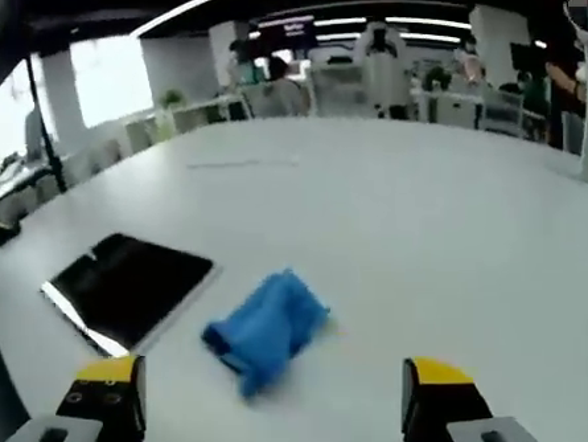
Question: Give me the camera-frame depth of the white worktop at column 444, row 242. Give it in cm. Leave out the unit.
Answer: 29.8

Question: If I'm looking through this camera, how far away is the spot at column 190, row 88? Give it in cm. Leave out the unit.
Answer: 569.5

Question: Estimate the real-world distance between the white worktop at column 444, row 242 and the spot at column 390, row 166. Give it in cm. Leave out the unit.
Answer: 27.1

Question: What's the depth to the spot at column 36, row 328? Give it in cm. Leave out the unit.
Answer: 20.3

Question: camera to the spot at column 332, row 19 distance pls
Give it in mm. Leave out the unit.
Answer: 4481

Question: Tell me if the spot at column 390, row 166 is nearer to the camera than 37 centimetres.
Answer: no

